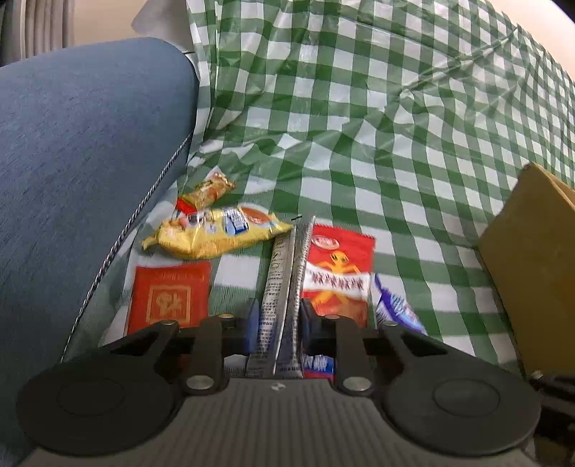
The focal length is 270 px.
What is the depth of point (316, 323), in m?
0.105
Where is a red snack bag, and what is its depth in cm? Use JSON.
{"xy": [337, 273], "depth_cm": 19.8}
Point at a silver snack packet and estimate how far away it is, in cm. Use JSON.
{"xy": [284, 287], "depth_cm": 15.6}
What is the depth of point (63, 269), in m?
0.097
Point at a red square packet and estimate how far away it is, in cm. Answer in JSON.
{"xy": [169, 294], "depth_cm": 16.1}
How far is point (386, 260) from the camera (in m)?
0.229
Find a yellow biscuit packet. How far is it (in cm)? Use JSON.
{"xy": [216, 235], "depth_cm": 19.5}
